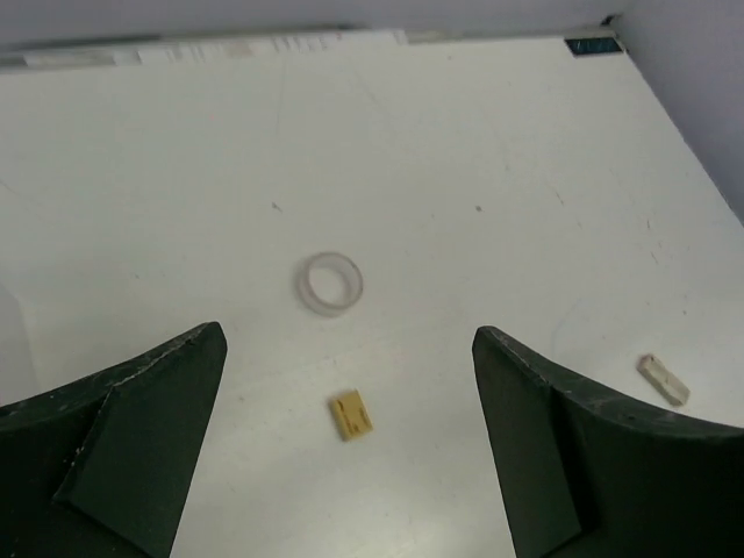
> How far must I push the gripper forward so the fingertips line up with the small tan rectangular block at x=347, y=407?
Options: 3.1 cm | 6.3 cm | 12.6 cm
6.3 cm
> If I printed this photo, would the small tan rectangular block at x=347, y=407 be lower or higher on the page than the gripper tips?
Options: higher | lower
lower
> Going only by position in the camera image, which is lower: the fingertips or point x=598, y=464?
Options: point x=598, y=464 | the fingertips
point x=598, y=464
